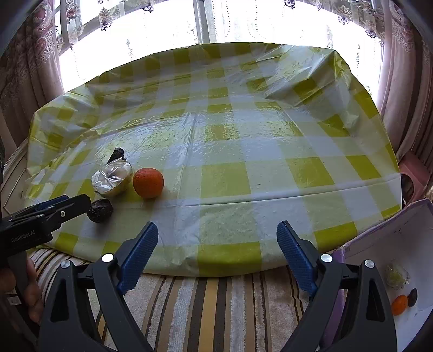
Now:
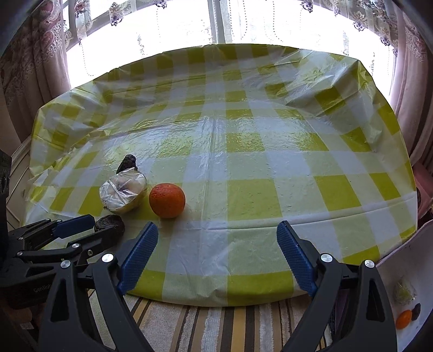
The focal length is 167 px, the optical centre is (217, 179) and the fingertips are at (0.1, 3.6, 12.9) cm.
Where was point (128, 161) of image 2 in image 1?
[116, 153]
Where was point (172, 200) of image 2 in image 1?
[151, 181]
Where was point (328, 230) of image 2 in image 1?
[298, 205]
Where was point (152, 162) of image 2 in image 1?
[138, 154]
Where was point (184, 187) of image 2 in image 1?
[164, 173]
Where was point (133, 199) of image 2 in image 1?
[120, 183]
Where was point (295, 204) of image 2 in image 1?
[264, 182]
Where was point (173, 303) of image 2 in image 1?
[151, 273]
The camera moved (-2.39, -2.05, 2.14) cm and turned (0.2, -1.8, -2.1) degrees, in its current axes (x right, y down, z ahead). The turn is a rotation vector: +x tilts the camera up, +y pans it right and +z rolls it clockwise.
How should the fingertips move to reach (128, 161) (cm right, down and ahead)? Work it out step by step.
Match in image 1: (116, 153)
Lens distortion: too large to triangulate
Depth by eye: about 20.5 cm
Right of the camera: about -12.3 cm
Down from the camera: about -2.5 cm
From the fingertips = (right, down, depth) - fingertips = (-12.3, -2.5, 20.5) - (0.1, 3.6, 12.9) = (-12.4, -6.1, 7.6) cm
Between the fingers? no
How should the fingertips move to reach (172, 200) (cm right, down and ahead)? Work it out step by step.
Match in image 1: (151, 181)
Lens distortion: small
Corrected for the turn = (151, 181) rotated by (-0.2, 1.8, 2.1) degrees = (157, 179)
Parallax in y = 179 - 200 = -21 px
Pixels from centre = 179 - 179 = 0 px
Depth = (focal length * move down - pixels from centre * move ahead) / parallax = (167 * (-2.05) - 0 * 2.14) / (-21) = (-342.35 - 0) / (-21) = -342.35 / (-21) = 16.3 cm
Right of the camera: about -4.6 cm
Down from the camera: about 2.1 cm
From the fingertips = (right, down, depth) - fingertips = (-4.6, 2.1, 16.3) - (0.1, 3.6, 12.9) = (-4.7, -1.5, 3.4) cm
Between the fingers? no
